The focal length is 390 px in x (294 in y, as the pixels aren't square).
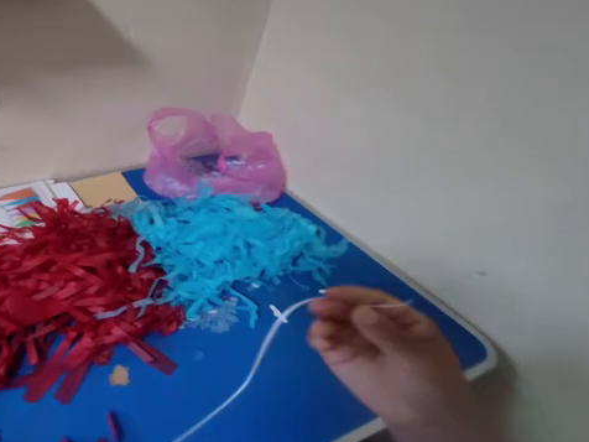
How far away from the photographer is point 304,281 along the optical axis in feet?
1.889

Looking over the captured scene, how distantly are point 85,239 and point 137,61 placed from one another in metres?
0.360

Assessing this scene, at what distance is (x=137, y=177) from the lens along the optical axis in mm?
642

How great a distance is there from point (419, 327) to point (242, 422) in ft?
0.833

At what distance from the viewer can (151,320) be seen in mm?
444

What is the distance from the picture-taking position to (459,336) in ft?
1.918

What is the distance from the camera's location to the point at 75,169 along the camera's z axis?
617 millimetres

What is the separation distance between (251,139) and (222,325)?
1.265ft

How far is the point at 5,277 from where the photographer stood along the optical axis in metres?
0.386

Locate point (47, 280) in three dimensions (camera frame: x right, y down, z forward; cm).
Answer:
(-28.6, 9.8, 40.6)

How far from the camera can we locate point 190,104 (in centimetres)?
64.7

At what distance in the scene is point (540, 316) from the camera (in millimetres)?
653

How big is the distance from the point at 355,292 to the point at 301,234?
28.3 centimetres

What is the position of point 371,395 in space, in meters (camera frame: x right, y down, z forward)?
(0.046, 0.155, 0.306)

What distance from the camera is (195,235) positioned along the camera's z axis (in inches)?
20.02

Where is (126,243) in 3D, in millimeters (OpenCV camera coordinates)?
(-229, 43, 511)
